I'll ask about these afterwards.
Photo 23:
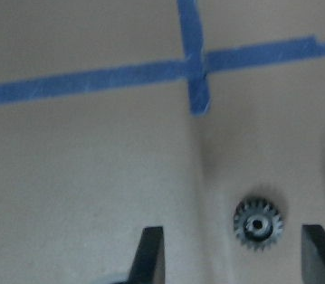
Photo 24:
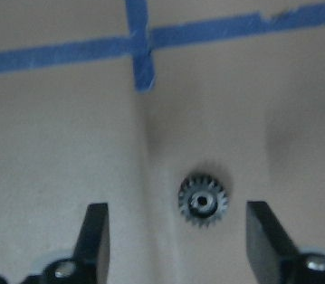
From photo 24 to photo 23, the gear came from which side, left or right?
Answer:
left
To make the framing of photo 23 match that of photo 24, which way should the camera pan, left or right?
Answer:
right
